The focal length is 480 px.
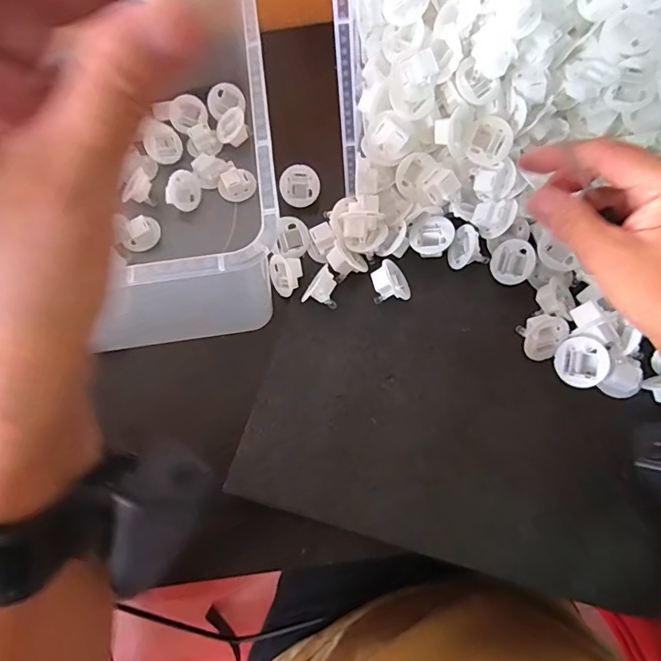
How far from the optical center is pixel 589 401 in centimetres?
32.2

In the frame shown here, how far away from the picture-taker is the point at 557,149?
0.249 meters

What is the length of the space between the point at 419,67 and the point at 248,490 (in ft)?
0.978

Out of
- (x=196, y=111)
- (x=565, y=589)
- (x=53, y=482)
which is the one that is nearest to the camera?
(x=53, y=482)

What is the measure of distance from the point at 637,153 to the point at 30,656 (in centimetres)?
35.7

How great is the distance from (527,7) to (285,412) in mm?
303

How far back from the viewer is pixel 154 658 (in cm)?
92.7

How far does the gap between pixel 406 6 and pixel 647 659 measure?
0.720 m

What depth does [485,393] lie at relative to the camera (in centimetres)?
32.7

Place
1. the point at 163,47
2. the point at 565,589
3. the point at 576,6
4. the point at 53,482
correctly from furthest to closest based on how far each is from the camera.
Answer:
the point at 576,6 > the point at 565,589 > the point at 53,482 > the point at 163,47

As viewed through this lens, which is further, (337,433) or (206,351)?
(206,351)

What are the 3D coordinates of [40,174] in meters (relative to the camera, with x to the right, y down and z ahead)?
(-0.069, -0.037, 0.113)

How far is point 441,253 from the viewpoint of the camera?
1.192ft

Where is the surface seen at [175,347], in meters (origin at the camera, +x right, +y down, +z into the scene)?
(-0.119, 0.013, 0.364)

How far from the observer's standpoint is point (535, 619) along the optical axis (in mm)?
353

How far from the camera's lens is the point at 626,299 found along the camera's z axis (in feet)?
0.812

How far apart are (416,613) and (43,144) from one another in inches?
14.64

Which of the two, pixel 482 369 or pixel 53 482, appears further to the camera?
pixel 482 369

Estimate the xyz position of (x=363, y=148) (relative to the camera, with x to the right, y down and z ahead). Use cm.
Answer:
(2.4, -13.4, 34.9)

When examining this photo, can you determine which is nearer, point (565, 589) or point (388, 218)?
point (565, 589)

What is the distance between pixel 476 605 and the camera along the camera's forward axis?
1.161ft

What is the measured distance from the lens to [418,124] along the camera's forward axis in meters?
0.340

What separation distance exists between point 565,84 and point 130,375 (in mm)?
374
